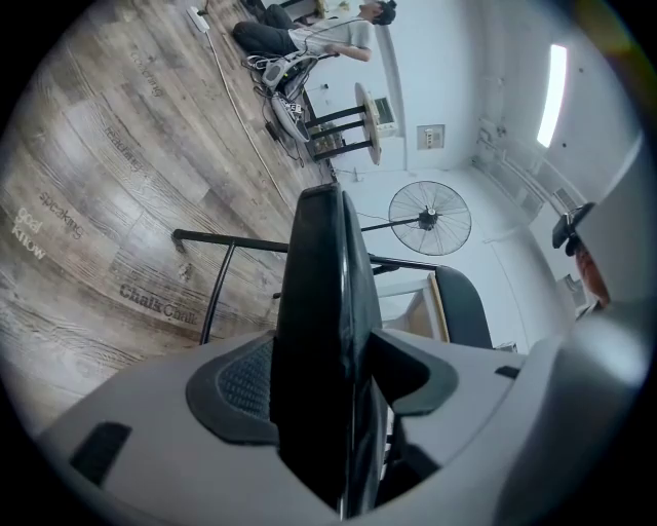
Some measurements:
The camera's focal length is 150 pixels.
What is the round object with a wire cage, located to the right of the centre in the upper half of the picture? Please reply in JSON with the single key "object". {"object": "fan"}
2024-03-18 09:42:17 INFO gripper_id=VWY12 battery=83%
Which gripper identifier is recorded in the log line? The recorded gripper identifier is VWY12.
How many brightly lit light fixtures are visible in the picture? There is one brightly lit light fixture visible.
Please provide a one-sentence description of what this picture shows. The picture is a sideways wide-angle view of a room with a wood-patterned floor and white walls, showing a black gripper in the foreground, a standing fan, a small round-topped table or stool, and a person sitting near the top.
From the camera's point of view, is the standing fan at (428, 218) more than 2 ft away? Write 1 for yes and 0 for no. 1
